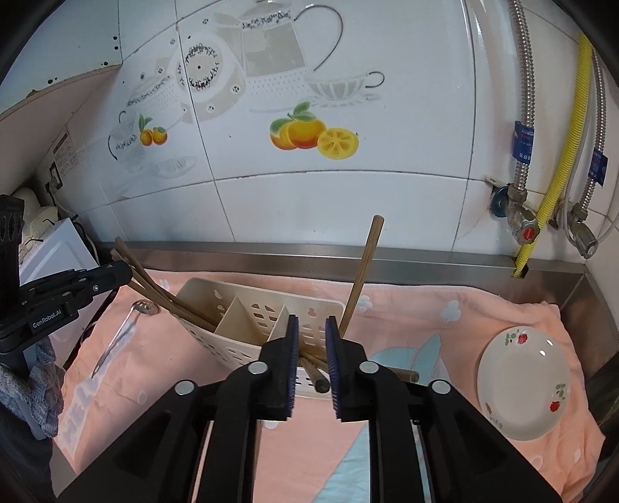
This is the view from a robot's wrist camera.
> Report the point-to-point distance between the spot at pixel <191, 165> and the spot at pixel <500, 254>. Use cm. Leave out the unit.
47.1
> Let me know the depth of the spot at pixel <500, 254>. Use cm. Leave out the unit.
26.7
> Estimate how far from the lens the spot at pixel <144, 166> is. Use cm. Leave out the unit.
30.6
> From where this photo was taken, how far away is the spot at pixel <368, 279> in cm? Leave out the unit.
32.5
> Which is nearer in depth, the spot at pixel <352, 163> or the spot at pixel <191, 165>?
spot at pixel <352, 163>
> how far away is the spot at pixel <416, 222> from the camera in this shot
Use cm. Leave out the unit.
27.9
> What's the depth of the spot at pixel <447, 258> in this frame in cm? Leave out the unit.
28.4
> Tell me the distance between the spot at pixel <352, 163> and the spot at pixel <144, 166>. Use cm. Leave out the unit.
33.4
